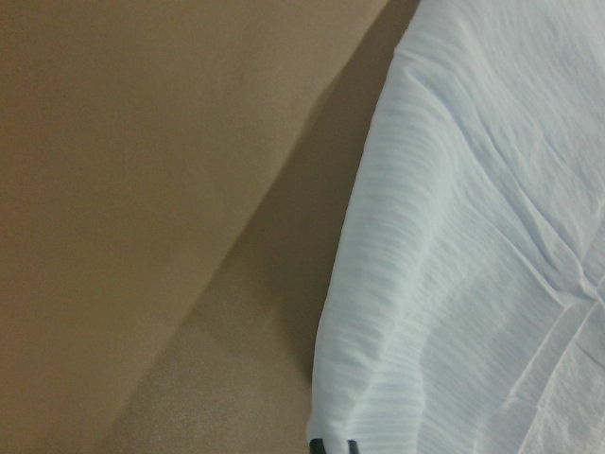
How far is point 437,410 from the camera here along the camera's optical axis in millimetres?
240

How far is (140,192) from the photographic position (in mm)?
161

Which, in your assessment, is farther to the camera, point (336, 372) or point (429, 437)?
point (429, 437)

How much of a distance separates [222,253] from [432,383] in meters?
0.137

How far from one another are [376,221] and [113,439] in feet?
0.452

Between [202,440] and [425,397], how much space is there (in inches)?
4.62

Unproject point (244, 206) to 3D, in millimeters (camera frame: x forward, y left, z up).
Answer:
(177, 24, 9)

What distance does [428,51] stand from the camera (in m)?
0.193

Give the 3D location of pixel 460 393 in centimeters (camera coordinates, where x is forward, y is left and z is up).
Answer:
(24.6, -8.8, -9.2)

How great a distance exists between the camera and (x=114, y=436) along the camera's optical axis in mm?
175

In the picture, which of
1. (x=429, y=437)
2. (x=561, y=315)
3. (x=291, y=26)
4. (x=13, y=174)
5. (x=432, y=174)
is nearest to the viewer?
(x=13, y=174)

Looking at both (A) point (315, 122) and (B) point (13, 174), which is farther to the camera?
(A) point (315, 122)

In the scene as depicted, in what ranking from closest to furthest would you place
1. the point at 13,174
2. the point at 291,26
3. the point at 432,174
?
the point at 13,174, the point at 291,26, the point at 432,174

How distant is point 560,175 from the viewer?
24.2 centimetres

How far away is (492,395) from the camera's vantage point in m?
0.257

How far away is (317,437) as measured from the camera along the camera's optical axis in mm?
156

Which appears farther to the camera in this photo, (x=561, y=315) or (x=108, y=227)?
(x=561, y=315)

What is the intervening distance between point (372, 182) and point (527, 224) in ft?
0.349

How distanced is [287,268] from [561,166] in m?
0.165

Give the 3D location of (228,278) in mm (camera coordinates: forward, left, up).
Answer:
(181, 31, -20)

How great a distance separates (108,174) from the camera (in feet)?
0.510

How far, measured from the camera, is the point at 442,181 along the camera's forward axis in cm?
20.5

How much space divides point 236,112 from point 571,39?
182 millimetres
